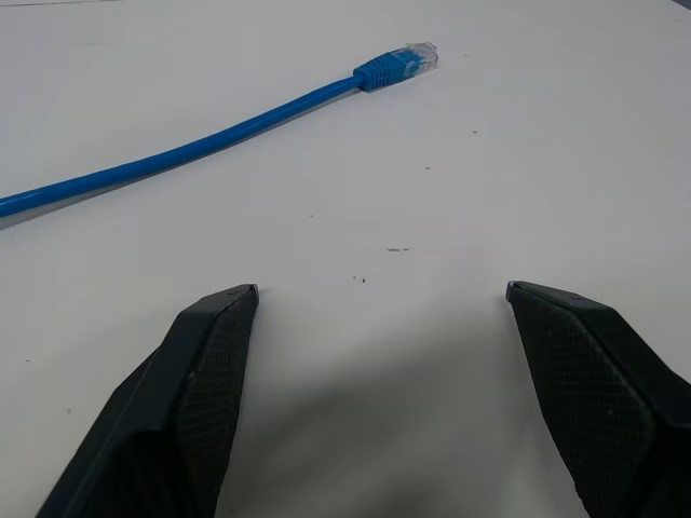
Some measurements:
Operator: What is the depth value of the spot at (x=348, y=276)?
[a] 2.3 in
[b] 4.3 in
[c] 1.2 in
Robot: b
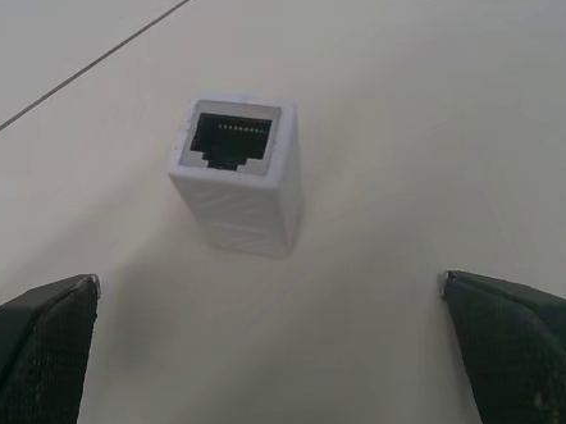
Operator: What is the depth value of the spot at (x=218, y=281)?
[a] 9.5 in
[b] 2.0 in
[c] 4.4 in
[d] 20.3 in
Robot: c
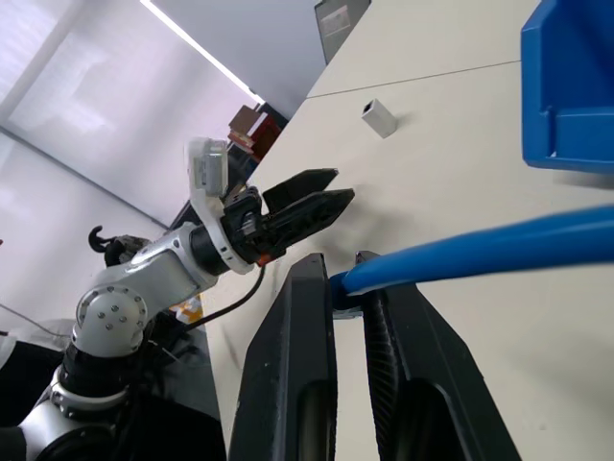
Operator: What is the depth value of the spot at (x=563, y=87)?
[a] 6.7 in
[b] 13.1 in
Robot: a
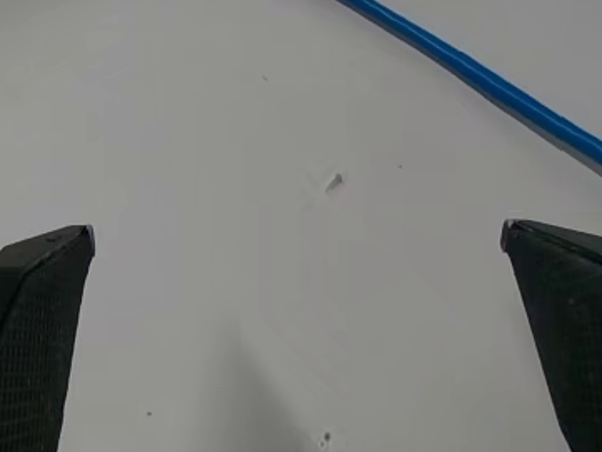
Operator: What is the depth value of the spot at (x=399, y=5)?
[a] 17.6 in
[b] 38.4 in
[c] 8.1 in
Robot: c
